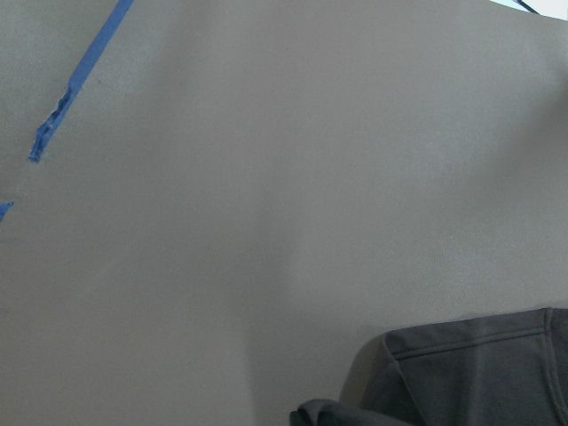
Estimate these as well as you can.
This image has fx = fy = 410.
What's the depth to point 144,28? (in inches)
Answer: Approximately 11.5 inches.
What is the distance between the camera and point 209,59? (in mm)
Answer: That's 292 millimeters.
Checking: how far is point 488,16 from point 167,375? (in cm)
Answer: About 36.1 centimeters apart.
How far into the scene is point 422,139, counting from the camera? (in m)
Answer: About 0.292 meters.
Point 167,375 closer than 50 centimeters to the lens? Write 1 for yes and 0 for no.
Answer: 1
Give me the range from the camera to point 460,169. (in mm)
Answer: Approximately 288 millimeters.
